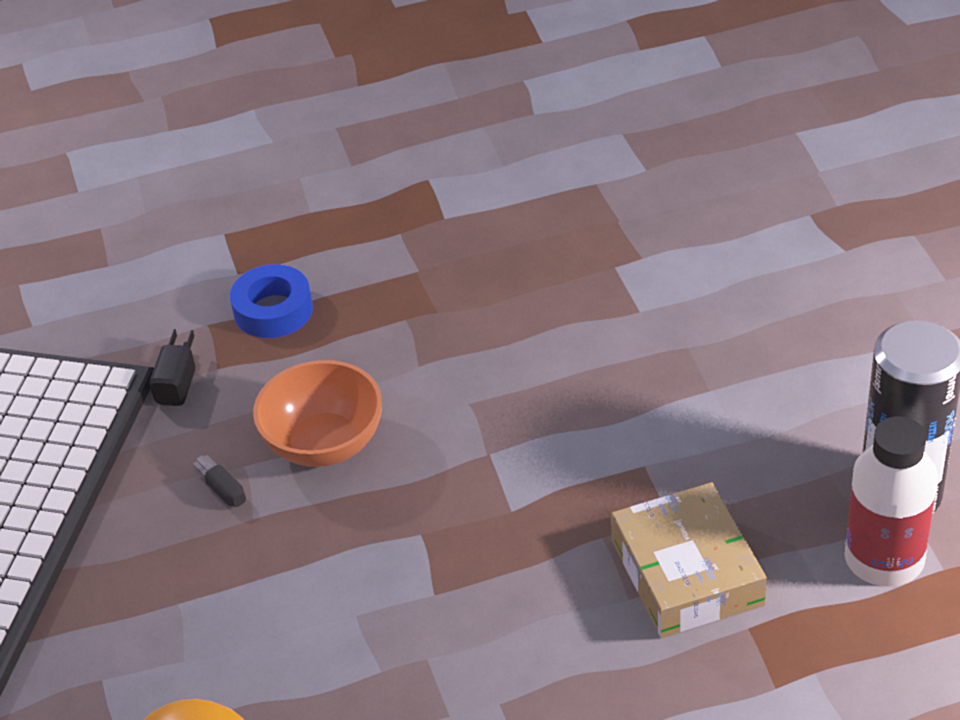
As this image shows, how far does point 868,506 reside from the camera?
113.6 centimetres

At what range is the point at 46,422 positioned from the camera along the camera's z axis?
1.302 m

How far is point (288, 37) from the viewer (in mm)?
1632

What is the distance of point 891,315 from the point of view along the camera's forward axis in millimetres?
1346

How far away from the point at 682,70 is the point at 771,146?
12.0 centimetres

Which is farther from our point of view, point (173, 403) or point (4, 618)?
point (173, 403)

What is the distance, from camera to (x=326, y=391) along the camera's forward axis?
130.9cm

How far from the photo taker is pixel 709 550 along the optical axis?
3.842 feet

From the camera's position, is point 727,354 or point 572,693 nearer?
point 572,693

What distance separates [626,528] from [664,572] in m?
0.042

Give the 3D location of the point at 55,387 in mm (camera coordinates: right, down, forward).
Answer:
(-294, 19, 1326)

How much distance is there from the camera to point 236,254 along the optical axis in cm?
143.8

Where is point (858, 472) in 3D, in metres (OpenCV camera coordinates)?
(0.225, 0.067, 1.139)

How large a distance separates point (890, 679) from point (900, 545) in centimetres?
8.0

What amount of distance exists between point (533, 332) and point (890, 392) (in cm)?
30.5

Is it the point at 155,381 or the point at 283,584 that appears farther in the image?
the point at 155,381

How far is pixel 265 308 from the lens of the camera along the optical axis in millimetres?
1365
